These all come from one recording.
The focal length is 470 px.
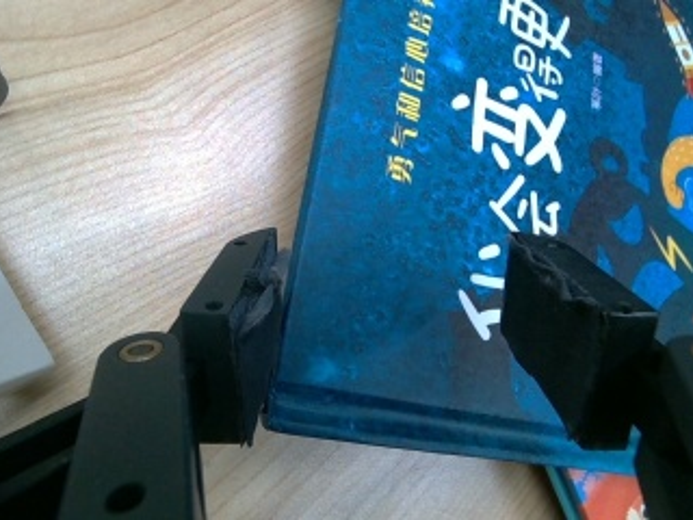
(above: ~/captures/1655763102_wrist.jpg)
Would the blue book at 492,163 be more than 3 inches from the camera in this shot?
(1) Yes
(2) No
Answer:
1
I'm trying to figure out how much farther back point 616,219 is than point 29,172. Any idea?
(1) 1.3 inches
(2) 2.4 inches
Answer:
1
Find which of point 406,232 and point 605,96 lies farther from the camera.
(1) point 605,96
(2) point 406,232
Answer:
1
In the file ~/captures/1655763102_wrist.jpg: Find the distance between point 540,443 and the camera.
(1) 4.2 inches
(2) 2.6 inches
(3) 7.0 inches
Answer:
1
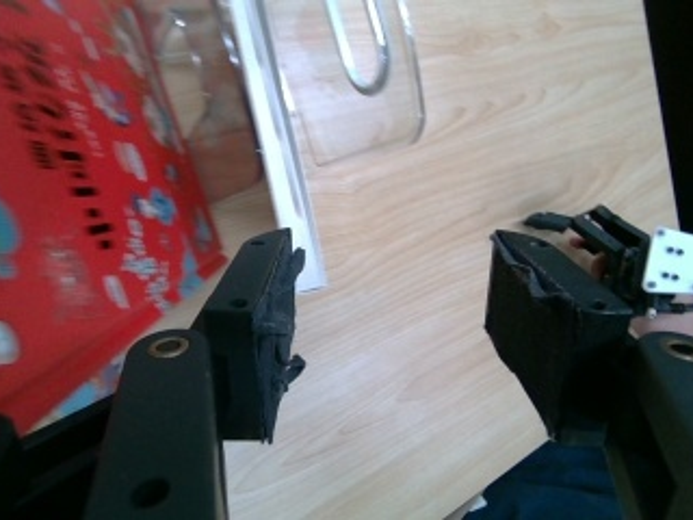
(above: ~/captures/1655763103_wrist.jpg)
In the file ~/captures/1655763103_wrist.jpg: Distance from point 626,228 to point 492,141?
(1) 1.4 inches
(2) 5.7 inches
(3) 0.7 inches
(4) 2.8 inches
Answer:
2
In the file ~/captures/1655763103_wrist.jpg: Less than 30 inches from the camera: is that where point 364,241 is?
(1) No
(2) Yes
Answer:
2
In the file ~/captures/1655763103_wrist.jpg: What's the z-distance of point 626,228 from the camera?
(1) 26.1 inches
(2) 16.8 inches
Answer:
2
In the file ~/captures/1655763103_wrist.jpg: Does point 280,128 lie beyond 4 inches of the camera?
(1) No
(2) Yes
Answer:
2
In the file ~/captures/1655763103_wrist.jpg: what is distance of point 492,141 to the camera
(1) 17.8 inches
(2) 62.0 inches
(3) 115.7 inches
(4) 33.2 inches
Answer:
1
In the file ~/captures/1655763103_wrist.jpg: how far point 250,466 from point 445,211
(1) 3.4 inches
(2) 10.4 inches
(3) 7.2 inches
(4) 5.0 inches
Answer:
2
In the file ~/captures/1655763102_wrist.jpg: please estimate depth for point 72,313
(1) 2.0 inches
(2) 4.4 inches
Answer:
2
